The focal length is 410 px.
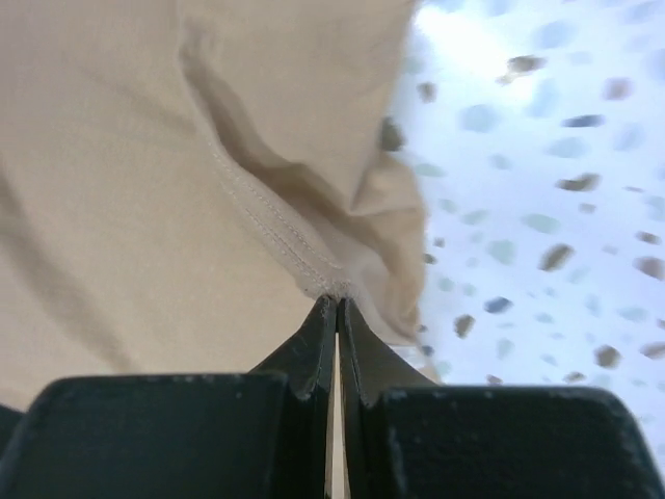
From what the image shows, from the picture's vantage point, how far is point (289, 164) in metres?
0.21

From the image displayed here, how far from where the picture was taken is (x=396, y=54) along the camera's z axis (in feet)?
0.62

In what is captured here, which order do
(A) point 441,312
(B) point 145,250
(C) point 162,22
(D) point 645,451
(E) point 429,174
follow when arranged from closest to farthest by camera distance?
(D) point 645,451
(C) point 162,22
(E) point 429,174
(B) point 145,250
(A) point 441,312

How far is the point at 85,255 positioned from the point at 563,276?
295 millimetres

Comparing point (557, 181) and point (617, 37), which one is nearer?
point (617, 37)

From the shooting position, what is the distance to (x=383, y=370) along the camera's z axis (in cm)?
8.1

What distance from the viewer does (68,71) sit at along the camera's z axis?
199 mm

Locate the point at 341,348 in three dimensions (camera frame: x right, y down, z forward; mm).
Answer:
(0, 22, 98)

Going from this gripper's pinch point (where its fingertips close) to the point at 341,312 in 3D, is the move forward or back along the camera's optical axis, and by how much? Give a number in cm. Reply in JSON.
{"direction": "back", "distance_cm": 2.5}

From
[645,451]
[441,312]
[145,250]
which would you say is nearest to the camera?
[645,451]

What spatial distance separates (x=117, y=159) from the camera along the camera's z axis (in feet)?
0.72

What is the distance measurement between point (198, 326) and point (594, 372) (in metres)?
0.28

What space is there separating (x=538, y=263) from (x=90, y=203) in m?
0.27

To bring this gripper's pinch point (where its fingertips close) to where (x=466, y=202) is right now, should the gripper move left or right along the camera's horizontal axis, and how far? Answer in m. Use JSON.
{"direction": "right", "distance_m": 0.072}

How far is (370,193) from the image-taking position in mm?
218

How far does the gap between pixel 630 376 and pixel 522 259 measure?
0.14 metres

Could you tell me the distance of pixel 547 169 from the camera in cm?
22.0

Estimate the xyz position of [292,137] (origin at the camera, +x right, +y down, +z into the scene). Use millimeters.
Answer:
(-24, -60, 206)

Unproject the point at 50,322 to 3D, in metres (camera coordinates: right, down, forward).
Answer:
(-0.196, 0.045, 0.272)

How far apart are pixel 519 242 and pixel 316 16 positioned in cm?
16.5

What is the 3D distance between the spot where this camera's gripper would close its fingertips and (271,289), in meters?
0.12

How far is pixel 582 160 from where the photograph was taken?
0.22 metres

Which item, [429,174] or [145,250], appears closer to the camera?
[429,174]

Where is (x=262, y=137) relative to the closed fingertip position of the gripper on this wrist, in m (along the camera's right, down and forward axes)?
(-0.038, -0.077, 0.056)

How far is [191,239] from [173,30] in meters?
0.11

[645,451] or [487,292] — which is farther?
[487,292]

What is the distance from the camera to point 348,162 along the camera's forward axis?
0.691 ft
